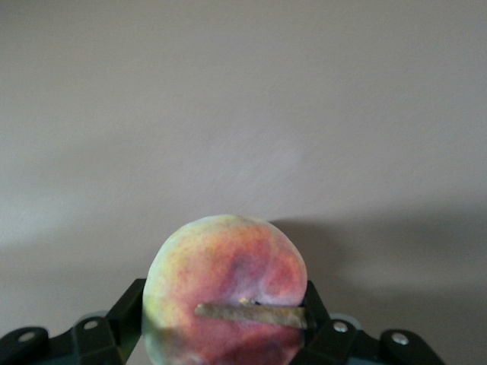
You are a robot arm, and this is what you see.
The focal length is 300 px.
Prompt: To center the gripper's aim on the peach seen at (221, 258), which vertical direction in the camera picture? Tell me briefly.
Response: Up from the camera's view.

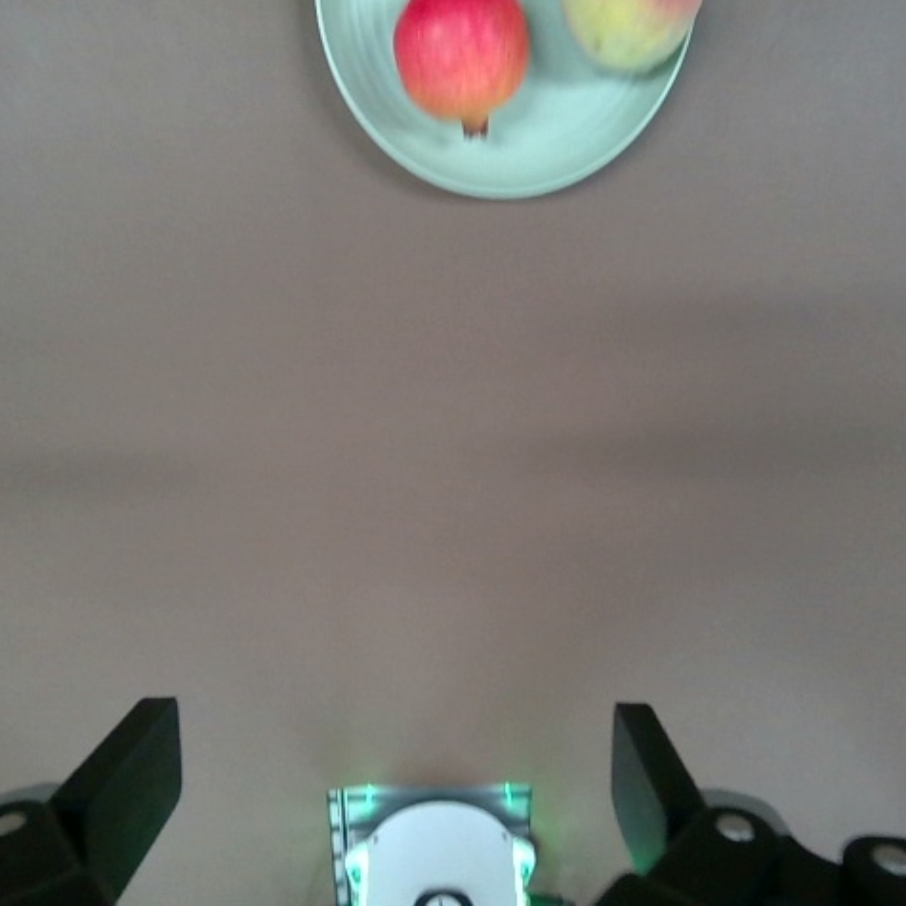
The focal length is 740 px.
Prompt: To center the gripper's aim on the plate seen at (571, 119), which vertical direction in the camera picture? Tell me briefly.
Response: Up from the camera's view.

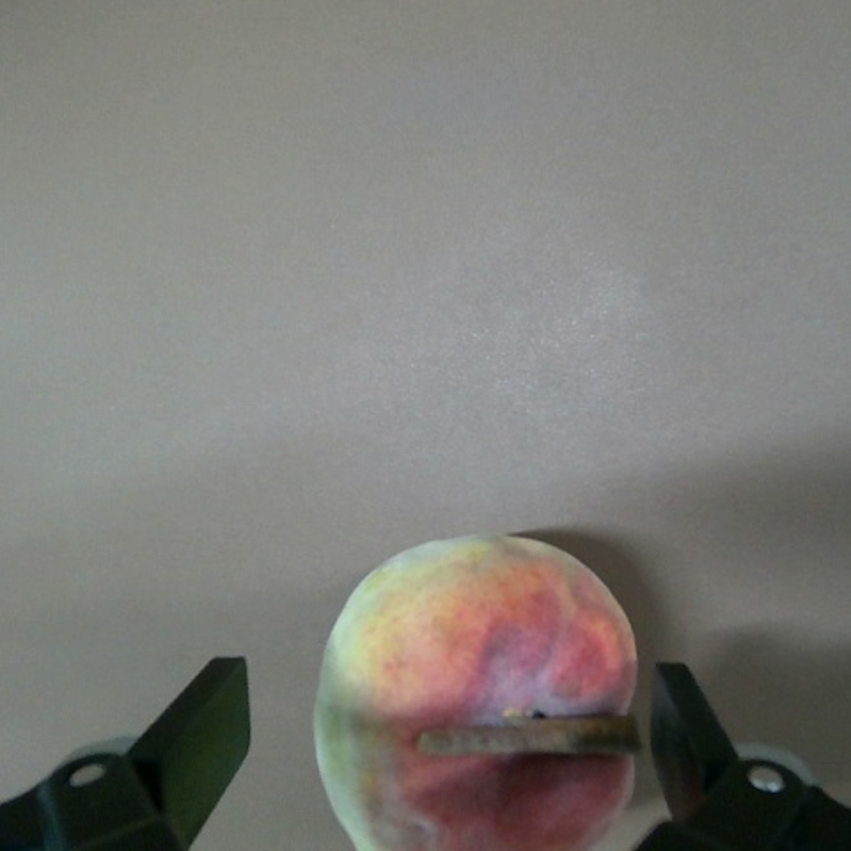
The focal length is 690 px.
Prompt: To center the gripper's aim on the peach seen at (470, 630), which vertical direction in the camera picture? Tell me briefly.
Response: Up from the camera's view.

